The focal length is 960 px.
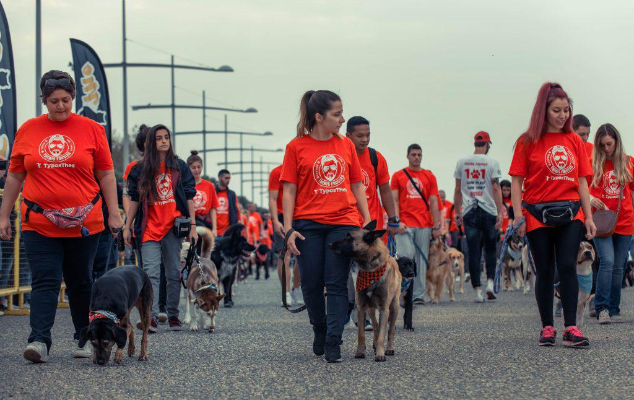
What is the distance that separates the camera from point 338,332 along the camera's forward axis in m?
6.91

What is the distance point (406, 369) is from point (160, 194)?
400cm

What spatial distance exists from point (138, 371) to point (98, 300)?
0.64m

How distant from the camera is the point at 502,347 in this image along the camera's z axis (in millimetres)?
7867

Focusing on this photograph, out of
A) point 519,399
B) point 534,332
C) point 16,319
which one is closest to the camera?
point 519,399

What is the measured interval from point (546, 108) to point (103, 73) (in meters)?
11.2

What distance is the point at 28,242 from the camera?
282 inches

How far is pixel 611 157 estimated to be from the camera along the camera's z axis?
32.5 ft

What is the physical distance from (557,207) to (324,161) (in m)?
2.09

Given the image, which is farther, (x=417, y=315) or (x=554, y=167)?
(x=417, y=315)

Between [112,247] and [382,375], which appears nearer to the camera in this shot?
[382,375]

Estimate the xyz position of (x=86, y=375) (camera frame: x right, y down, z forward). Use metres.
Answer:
(-1.54, 1.17, 6.39)

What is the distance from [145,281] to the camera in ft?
26.0

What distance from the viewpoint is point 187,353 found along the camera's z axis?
779 centimetres

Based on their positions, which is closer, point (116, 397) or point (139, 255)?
point (116, 397)

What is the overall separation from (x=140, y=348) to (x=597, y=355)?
3.65m

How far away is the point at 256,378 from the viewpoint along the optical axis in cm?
618

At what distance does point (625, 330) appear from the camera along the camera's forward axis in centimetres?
911

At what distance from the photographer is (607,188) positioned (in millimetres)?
10008

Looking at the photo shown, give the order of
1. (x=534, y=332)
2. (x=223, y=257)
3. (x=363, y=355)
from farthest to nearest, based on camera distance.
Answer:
(x=223, y=257)
(x=534, y=332)
(x=363, y=355)

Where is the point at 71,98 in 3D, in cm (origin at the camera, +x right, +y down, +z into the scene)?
(-183, -76, 714)

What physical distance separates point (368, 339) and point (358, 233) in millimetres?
2061

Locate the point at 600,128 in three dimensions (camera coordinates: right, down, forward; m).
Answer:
(2.94, -0.74, 9.90)
